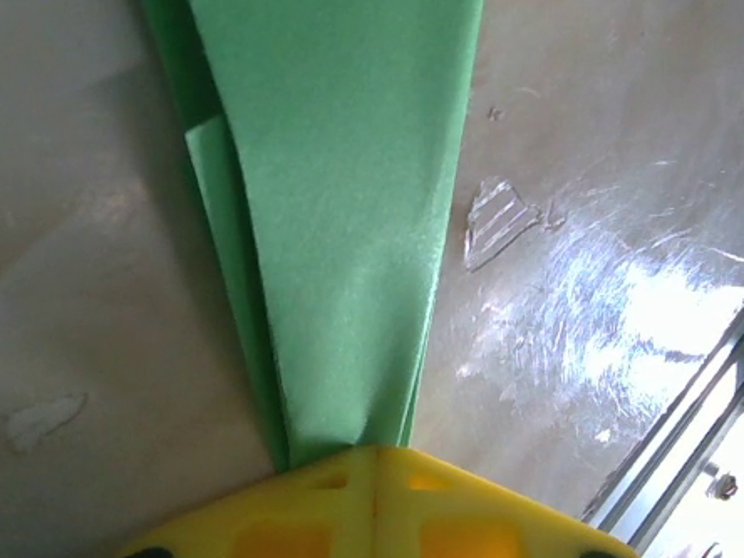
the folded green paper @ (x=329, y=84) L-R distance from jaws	0.005 metres to the left
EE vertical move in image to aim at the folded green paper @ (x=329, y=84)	Up
